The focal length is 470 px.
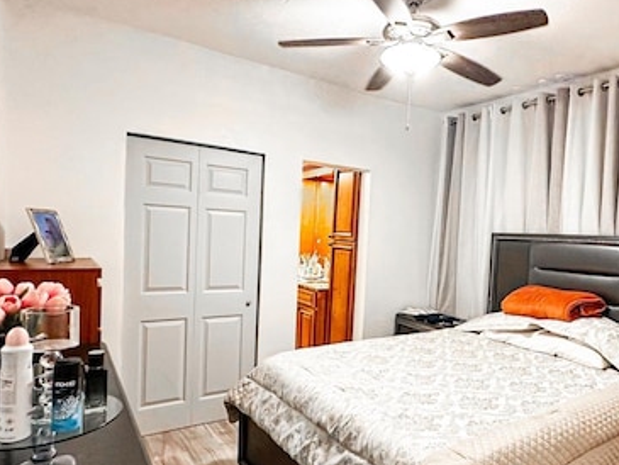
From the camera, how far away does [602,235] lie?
2.99 m

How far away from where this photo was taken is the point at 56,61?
300 cm

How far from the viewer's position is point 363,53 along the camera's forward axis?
3.18 m

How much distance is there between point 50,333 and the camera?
4.96ft

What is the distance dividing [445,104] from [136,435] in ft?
12.3

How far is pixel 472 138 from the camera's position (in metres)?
4.10

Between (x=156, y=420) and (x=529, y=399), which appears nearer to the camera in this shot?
(x=529, y=399)

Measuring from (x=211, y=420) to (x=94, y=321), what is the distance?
1560mm

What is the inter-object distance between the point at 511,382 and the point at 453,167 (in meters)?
2.54

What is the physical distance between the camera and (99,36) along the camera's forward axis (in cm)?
309

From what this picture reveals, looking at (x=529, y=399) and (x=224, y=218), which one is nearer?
(x=529, y=399)

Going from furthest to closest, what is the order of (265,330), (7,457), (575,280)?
(265,330) > (575,280) > (7,457)

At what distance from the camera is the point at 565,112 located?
10.8ft

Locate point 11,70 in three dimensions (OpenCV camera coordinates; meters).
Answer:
(-1.56, -0.86, 2.88)

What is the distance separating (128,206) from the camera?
3.24m

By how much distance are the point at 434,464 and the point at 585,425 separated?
2.50ft

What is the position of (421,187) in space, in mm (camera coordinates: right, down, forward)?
(1061, -419, 4345)

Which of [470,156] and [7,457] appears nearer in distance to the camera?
[7,457]

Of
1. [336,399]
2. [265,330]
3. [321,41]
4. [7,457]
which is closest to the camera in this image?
[7,457]

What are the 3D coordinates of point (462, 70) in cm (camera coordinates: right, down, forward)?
(84, -88, 252)

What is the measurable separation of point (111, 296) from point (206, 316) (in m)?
0.62

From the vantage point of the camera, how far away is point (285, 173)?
12.0 feet

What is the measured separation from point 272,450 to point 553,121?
9.80 feet
